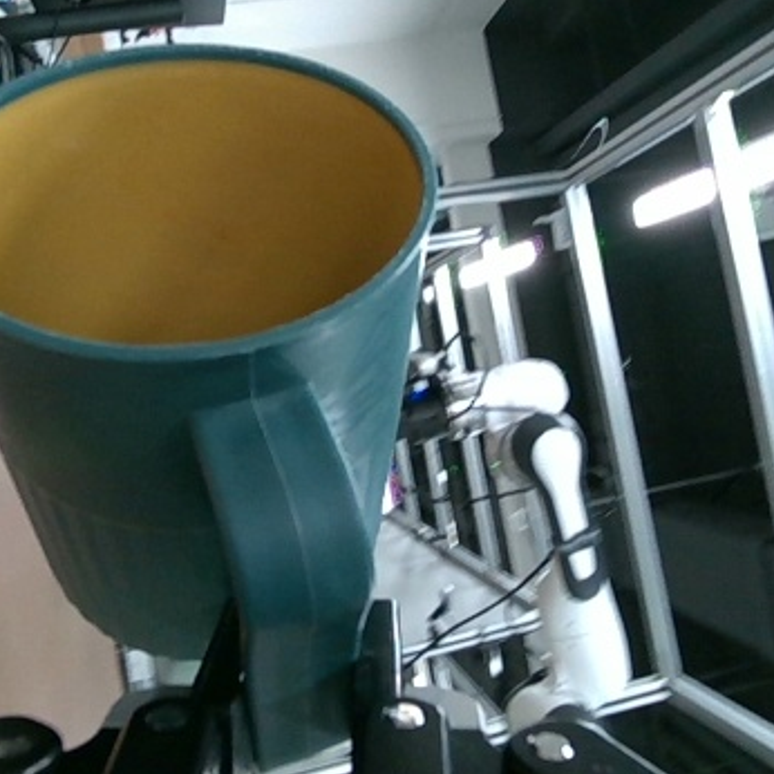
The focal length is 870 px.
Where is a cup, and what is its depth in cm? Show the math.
Pixel: (168, 238)
Edges: (99, 627), (194, 47)
Size in the image = √((194 − 99)² + (627 − 47)²) = 588 px
True size ≈ 10.8 cm
Depth = focal length × true size ÷ size in the image = 870 × 10.8 ÷ 588 = 16.0 cm
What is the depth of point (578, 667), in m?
1.247
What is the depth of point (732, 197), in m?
1.486
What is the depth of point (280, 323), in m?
0.177
